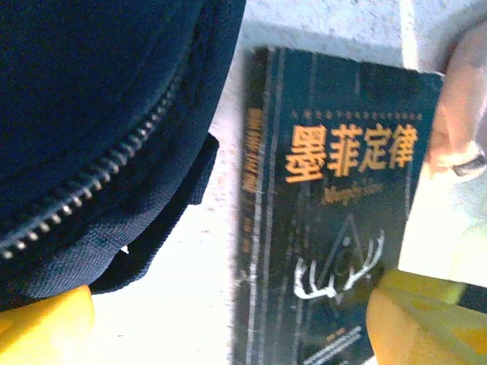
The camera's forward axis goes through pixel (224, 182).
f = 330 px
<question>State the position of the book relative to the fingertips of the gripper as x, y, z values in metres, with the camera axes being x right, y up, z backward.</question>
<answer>(0.057, 0.062, -0.076)</answer>
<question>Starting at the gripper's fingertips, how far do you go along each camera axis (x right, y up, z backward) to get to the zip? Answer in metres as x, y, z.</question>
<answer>(-0.042, 0.028, 0.013)</answer>
